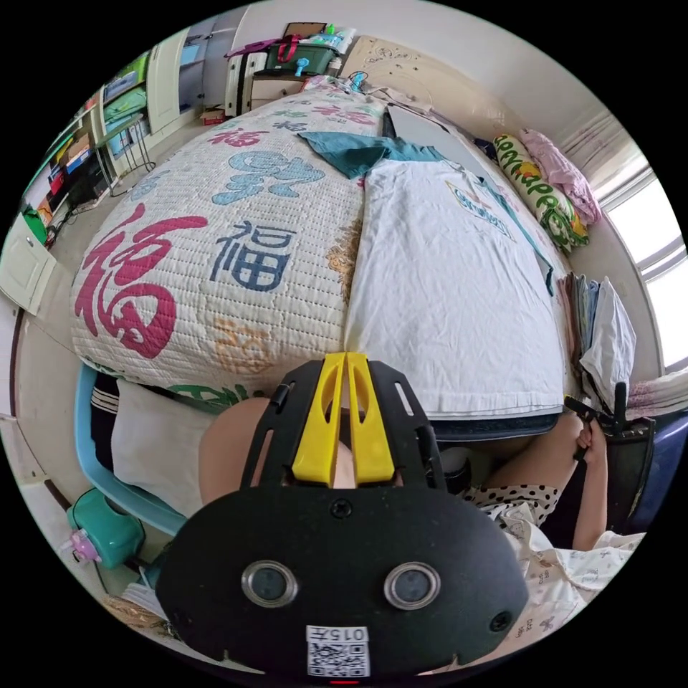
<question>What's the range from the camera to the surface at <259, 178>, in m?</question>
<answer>approximately 0.245 m</answer>
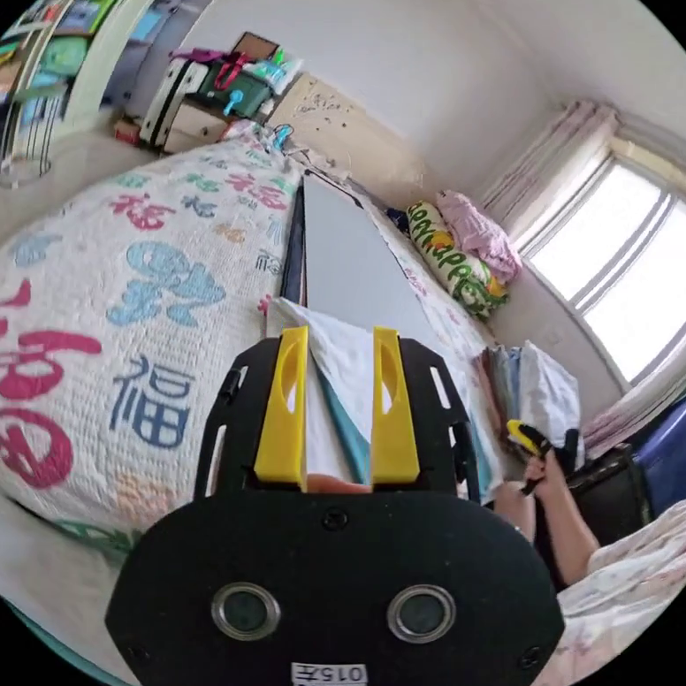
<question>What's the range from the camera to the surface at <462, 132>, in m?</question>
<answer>approximately 1.752 m</answer>
